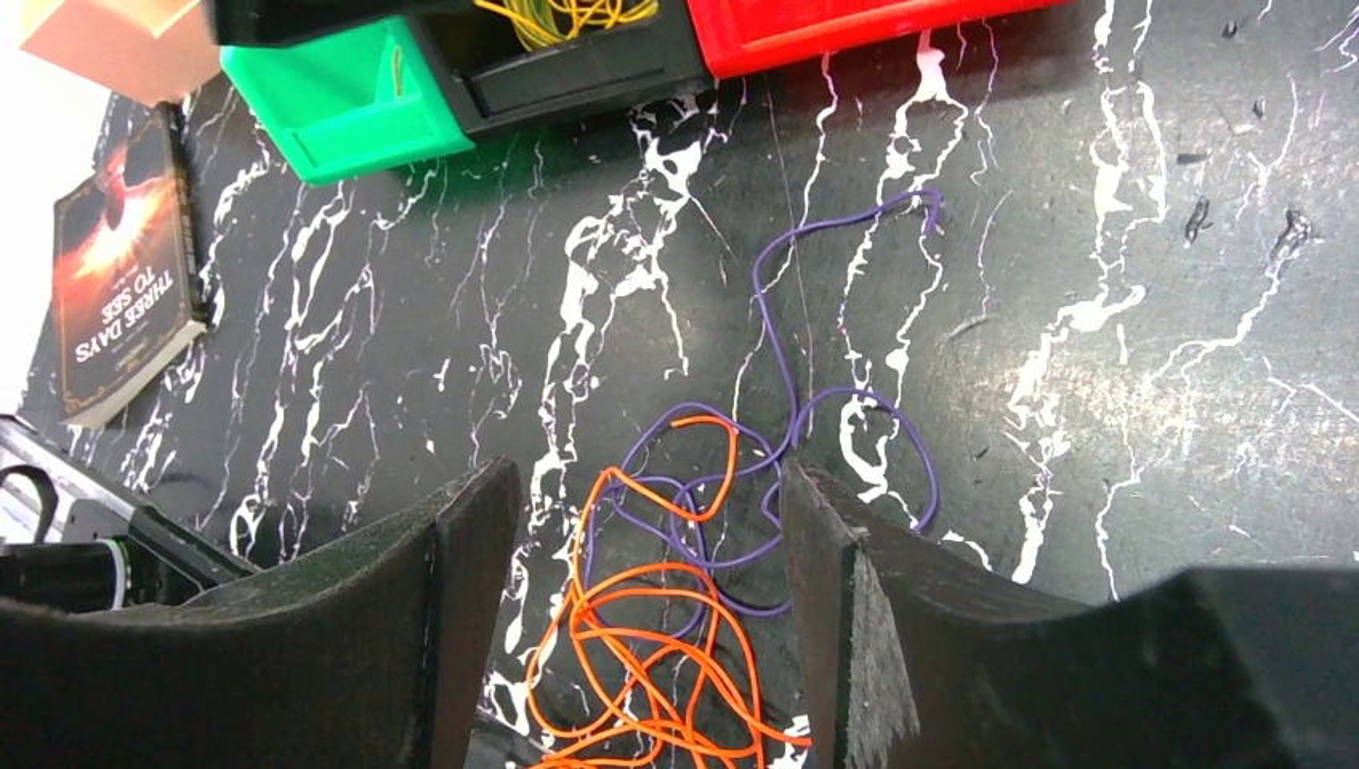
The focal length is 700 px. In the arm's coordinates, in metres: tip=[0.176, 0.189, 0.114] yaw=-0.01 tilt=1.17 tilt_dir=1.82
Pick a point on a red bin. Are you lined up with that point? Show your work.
Red bin: pixel (766, 47)
Where the gripper would land, going straight down: (811, 499)
Gap right in the picture ≈ 0.007 m, ignoring height (the point only appears left of the landing spot because of the viewpoint)
Gap up in the picture ≈ 0.149 m
Picture right, in the arm's axes = (cos(yaw), sin(yaw)) = (cos(-0.01), sin(-0.01)) = (1.000, -0.010)
Picture up, in the arm's axes = (-sin(yaw), cos(yaw)) = (0.010, 1.000)
Move = gap right × picture right + gap up × picture up = 0.007 × (1.000, -0.010) + 0.149 × (0.010, 1.000) = (0.008, 0.149) m
Target = tip + move = (0.176, 0.189) + (0.008, 0.149) = (0.184, 0.338) m
Length of the move = √(0.008² + 0.149²) = 0.149 m
Lined up (within 0.02 m)? 0.149 ≥ 0.02, so no
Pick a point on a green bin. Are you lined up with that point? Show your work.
Green bin: pixel (313, 80)
Where the gripper would land, going straight down: (811, 499)
Gap right in the picture ≈ -0.238 m
Gap up in the picture ≈ 0.223 m
Picture right, in the arm's axes = (cos(yaw), sin(yaw)) = (cos(-0.01), sin(-0.01)) = (1.000, -0.010)
Picture up, in the arm's axes = (-sin(yaw), cos(yaw)) = (0.010, 1.000)
Move = gap right × picture right + gap up × picture up = -0.238 × (1.000, -0.010) + 0.223 × (0.010, 1.000) = (-0.236, 0.225) m
Target = tip + move = (0.176, 0.189) + (-0.236, 0.225) = (-0.060, 0.414) m
Length of the move = √((-0.236)² + 0.225²) = 0.326 m
Lined up (within 0.02 m)? 0.326 ≥ 0.02, so no
